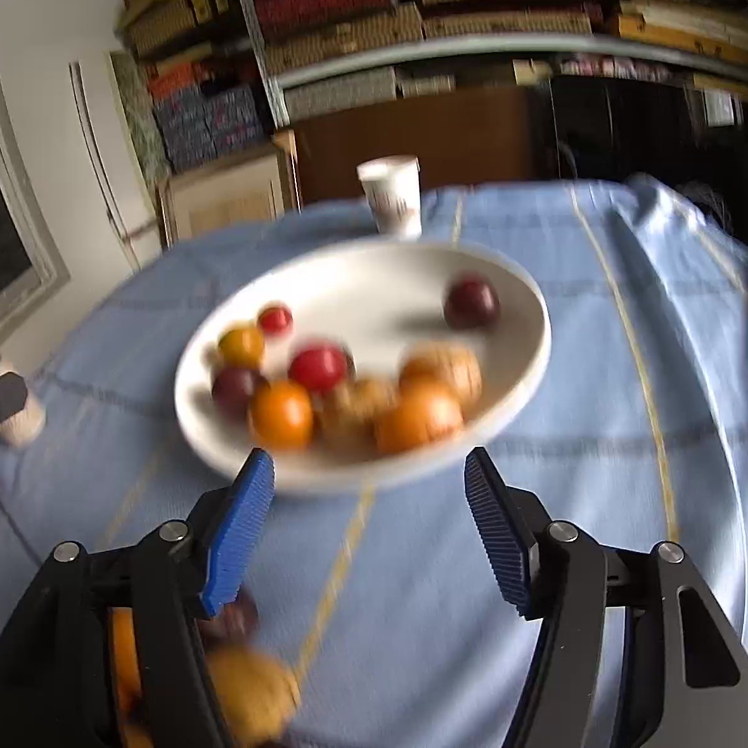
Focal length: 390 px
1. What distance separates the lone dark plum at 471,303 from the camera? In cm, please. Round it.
25
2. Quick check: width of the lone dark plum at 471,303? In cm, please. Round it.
4
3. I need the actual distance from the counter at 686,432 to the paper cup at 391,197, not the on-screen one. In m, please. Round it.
0.37
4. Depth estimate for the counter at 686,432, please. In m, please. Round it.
0.16
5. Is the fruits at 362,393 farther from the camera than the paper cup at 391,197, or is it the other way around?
paper cup
